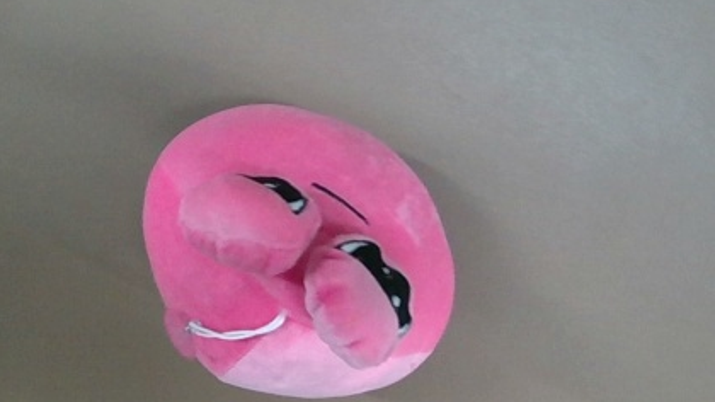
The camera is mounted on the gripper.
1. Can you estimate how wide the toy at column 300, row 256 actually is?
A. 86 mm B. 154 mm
B. 154 mm
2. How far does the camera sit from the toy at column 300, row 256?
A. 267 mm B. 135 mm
A. 267 mm
